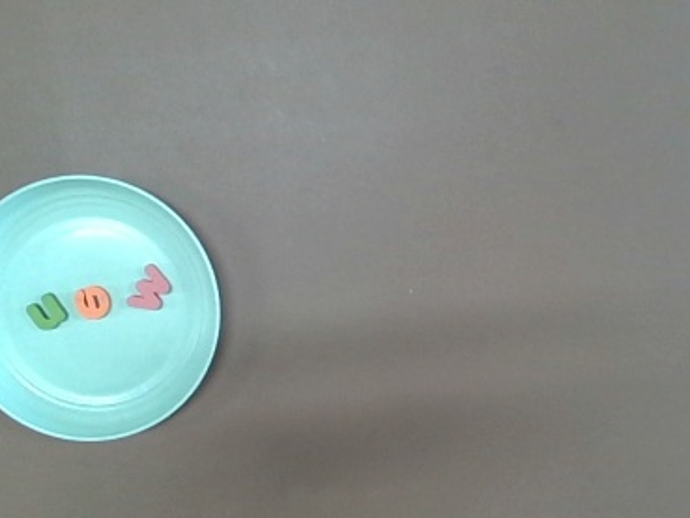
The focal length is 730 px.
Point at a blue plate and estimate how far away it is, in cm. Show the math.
Location: (85, 294)
Edge pixels: (85, 176), (85, 440)
Apparent span = 440 - 176 = 264 px
Actual span ≈ 19.7 cm
Distance from the camera = focal length × actual span / apparent span = 730 × 19.7 / 264 = 54.5 cm
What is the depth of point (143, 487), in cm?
57.6
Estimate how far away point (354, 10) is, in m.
0.53
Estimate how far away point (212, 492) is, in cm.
57.7
